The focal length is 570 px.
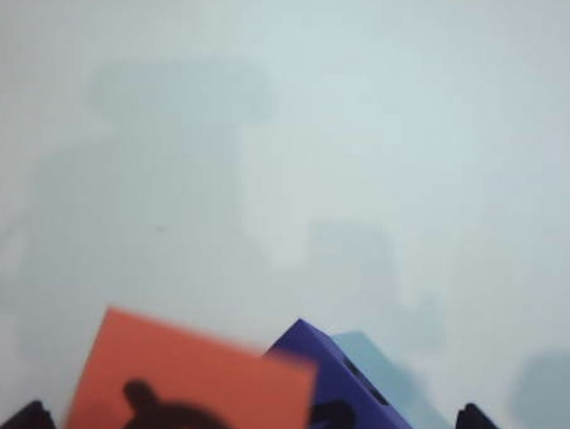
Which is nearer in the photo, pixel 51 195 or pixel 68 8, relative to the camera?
pixel 51 195

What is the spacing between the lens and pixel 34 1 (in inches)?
12.39

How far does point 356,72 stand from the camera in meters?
0.253

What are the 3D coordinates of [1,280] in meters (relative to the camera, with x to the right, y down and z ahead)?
(-0.130, 0.030, 0.269)

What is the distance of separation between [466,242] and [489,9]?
105mm

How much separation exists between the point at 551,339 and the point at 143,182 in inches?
7.18

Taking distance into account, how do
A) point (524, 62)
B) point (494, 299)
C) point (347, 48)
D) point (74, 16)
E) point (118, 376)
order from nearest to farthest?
point (118, 376), point (494, 299), point (524, 62), point (347, 48), point (74, 16)

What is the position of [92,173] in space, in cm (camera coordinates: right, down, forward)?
(-9.1, -1.9, 27.3)

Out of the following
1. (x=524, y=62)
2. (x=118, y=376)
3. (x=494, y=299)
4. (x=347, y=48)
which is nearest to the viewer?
(x=118, y=376)

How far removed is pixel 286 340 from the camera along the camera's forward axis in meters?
0.178

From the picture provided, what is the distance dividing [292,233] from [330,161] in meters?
0.035

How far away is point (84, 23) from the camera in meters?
0.301

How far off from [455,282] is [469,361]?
0.096ft

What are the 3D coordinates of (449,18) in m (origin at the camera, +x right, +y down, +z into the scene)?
(0.073, -0.087, 0.248)

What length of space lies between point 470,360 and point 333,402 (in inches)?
2.61

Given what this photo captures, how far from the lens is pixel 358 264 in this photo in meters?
0.228

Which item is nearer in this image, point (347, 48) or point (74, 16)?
point (347, 48)

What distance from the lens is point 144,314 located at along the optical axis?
0.807 ft

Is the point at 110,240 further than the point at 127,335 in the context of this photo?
Yes

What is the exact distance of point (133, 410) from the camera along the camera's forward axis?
101mm

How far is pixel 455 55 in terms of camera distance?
24.2 cm

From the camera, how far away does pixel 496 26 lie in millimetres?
241

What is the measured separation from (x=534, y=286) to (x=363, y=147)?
0.286 ft
